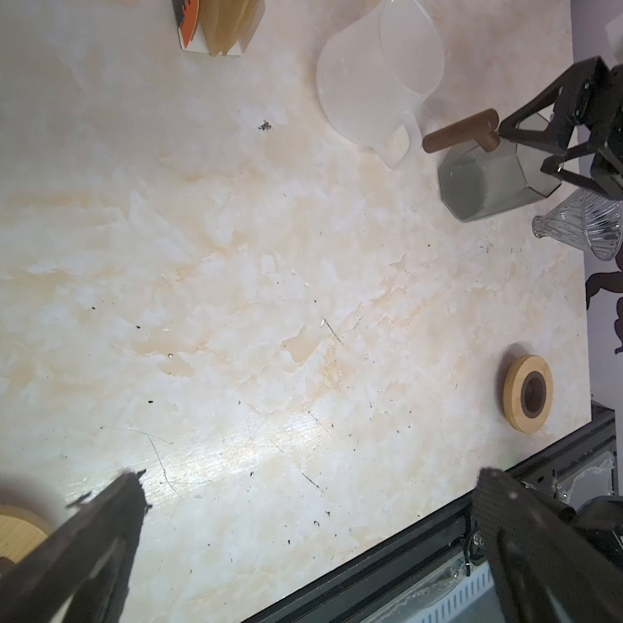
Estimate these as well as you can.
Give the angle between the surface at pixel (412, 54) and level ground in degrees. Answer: 2
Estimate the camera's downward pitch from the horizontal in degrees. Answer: 61
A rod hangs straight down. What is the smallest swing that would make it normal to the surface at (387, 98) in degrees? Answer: 81
